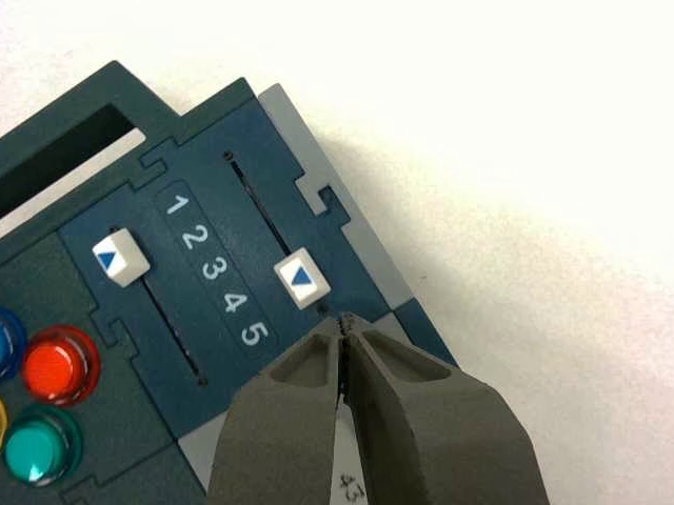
Relative to the spot at [97, 222], how far back does the spot at [549, 84] sit? 7.8 cm
From the camera's point of view, which is nearer: the spot at [625, 33] or the spot at [467, 425]? the spot at [467, 425]
What distance separates the spot at [668, 376] from the camera? 24.5 cm
how far away is the spot at [97, 222] from the spot at [4, 24] 20.4 cm
the camera and the spot at [404, 99] less than 40 cm apart? Answer yes or no. yes
depth of the spot at [4, 24] 27.5 cm
